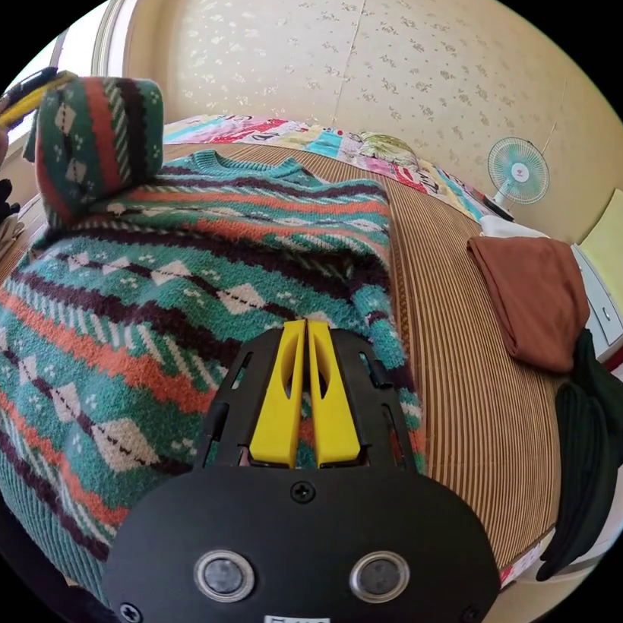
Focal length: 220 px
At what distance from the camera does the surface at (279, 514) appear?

36 millimeters

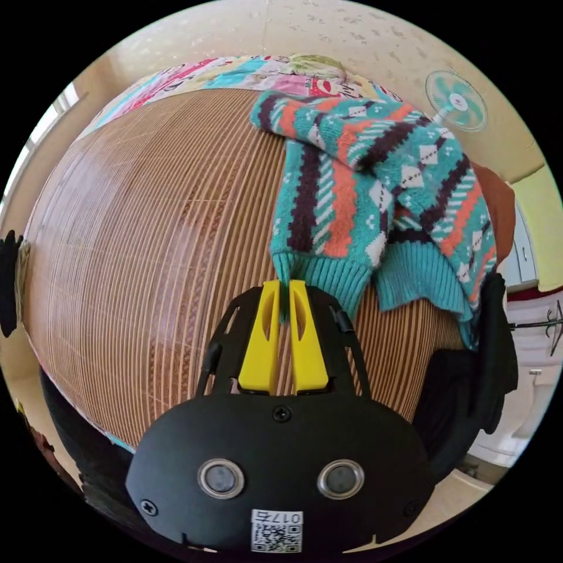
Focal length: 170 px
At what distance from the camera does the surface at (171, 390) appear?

153 millimeters

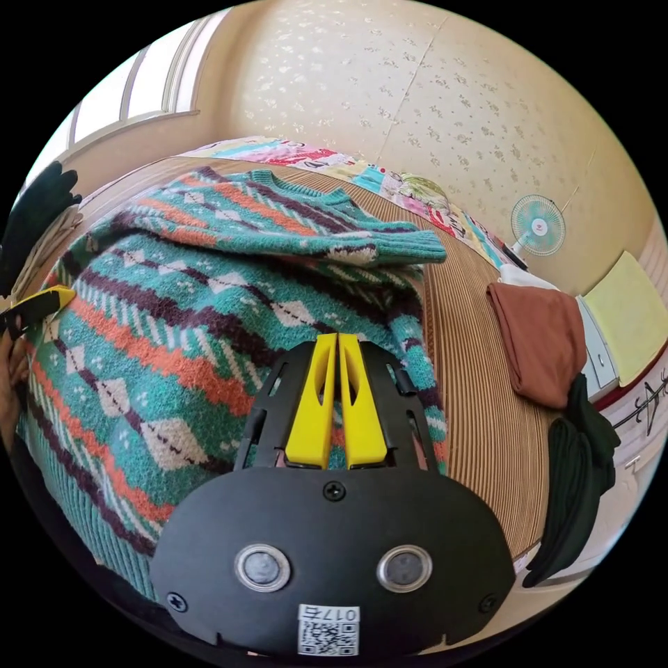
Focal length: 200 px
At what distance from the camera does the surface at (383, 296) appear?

223 millimeters

